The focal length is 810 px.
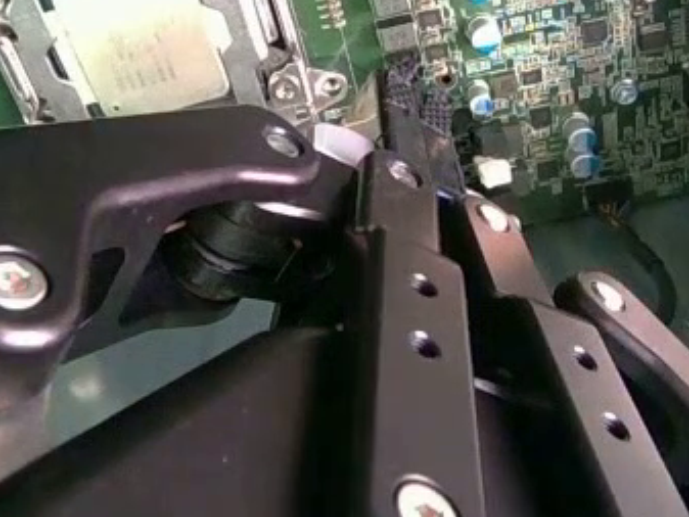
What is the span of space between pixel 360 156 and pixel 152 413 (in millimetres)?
69

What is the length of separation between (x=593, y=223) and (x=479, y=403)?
17.3 cm

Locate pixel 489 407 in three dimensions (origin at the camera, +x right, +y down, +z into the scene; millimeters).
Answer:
(17, 17, 96)

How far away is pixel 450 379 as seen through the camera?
8.4cm

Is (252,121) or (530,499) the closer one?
(530,499)

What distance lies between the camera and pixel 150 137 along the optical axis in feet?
0.326

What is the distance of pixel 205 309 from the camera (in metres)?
0.112

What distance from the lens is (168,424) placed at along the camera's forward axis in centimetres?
7.4

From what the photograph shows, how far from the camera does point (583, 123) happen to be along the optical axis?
0.233 metres

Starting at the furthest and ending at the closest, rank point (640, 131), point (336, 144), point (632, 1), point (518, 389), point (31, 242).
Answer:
1. point (640, 131)
2. point (632, 1)
3. point (336, 144)
4. point (518, 389)
5. point (31, 242)

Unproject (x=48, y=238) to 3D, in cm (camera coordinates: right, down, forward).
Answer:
(-2.9, -0.2, 7.9)

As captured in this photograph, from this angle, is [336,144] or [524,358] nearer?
[524,358]

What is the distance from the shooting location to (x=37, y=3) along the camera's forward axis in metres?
0.205

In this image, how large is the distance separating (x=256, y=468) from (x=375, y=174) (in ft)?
0.185

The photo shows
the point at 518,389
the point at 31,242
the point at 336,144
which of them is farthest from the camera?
the point at 336,144

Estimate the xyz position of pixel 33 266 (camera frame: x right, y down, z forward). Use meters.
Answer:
(-0.029, 0.001, 0.075)

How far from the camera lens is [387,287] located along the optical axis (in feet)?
0.303

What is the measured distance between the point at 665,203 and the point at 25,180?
0.715 feet

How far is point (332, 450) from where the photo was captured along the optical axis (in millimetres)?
75

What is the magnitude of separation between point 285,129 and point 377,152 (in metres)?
0.016

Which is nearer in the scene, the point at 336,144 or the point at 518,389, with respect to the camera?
the point at 518,389

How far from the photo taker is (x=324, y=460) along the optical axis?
7.7cm
